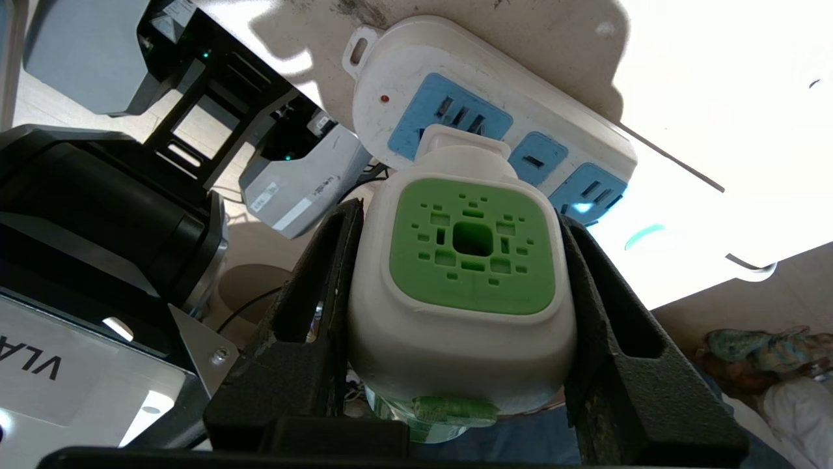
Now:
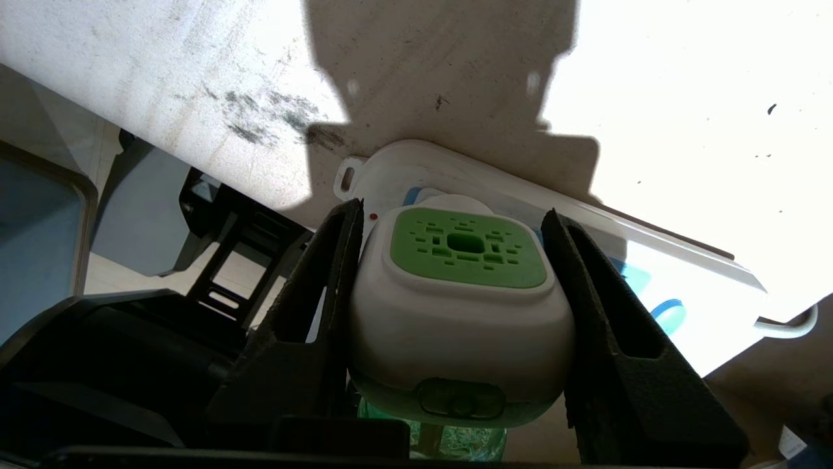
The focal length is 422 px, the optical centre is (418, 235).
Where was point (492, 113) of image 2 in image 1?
[549, 25]
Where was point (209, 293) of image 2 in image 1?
[169, 145]
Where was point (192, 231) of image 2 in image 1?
[151, 73]
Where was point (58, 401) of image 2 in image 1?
[24, 234]
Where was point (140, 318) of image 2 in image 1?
[103, 162]
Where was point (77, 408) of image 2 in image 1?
[45, 243]
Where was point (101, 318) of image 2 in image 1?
[61, 154]
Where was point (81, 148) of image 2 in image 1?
out of view
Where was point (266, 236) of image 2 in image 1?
[235, 94]
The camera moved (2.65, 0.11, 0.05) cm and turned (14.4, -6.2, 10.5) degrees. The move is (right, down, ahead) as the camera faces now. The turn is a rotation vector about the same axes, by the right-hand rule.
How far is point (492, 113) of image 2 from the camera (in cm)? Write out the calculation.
Match in image 1: (549, 25)
Lens distortion: small
Corrected for the turn = (549, 25) rotated by (-14.4, 6.2, -10.5) degrees = (557, 117)
Shift in x = 557 − 492 = 65 px
Pixels from centre = 557 − 418 = 139 px
Depth = (focal length × move right − pixels from centre × move ahead) / shift = (422 × 2.65 − 139 × 0.05) / 65 = (1118.3 − 6.95) / 65 = 1111.35 / 65 = 17.1 cm
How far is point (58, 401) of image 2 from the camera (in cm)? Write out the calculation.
Match in image 1: (24, 234)
Lens distortion: small
Corrected for the turn = (24, 234) rotated by (-14.4, 6.2, -10.5) degrees = (100, 403)
Shift in x = 100 − 58 = 42 px
Pixels from centre = 100 − 418 = -318 px
Depth = (focal length × move right − pixels from centre × move ahead) / shift = (422 × 2.65 − (-318) × 0.05) / 42 = (1118.3 − (-15.9)) / 42 = 1134.2 / 42 = 27.0 cm
